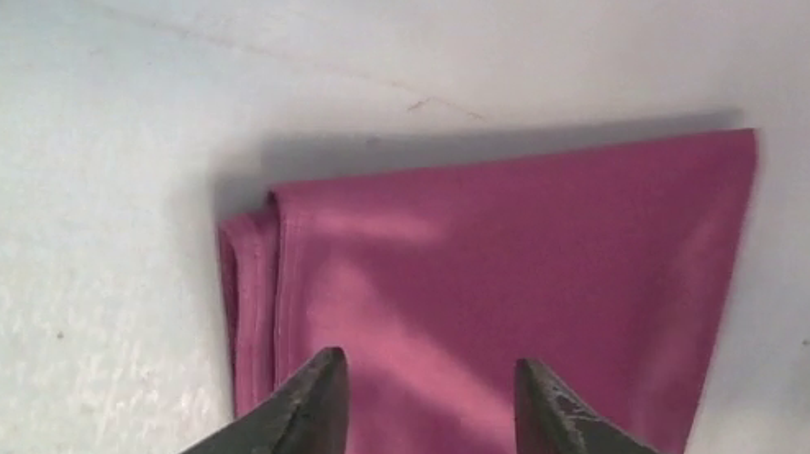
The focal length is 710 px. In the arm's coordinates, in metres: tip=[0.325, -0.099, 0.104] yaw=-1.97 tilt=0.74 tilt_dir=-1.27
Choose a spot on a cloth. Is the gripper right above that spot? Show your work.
Cloth: at (458, 269)
Going straight down, the gripper lands at: (285, 264)
Offset right in the image ≈ 0.067 m
Offset up in the image ≈ -0.020 m
Image right, in the arm's axes = (cos(yaw), sin(yaw)) = (cos(-1.97), sin(-1.97)) = (-0.389, -0.921)
Image up, in the arm's axes = (-sin(yaw), cos(yaw)) = (0.921, -0.389)
Move = offset right · image right + offset up · image up = 0.067 · (-0.389, -0.921) + (-0.020) · (0.921, -0.389) = (-0.044, -0.054) m
New position = tip + move = (0.325, -0.099) + (-0.044, -0.054) = (0.281, -0.153) m
Distance to move = √((-0.044)² + (-0.054)²) = 0.070 m
Lined up (within 0.02 m)? 0.070 ≥ 0.02, so no
